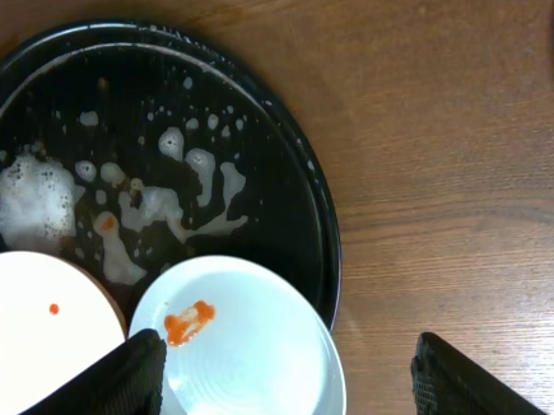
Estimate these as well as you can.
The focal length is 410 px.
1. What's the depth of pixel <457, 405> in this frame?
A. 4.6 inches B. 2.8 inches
B
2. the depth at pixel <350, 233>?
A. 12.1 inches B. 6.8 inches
A
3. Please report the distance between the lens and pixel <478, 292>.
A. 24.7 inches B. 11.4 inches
B
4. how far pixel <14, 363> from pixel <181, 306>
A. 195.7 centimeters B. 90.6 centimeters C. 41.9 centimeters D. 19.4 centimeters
D
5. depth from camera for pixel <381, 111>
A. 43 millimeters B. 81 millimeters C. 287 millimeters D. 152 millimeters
C
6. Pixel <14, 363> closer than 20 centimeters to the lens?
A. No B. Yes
A
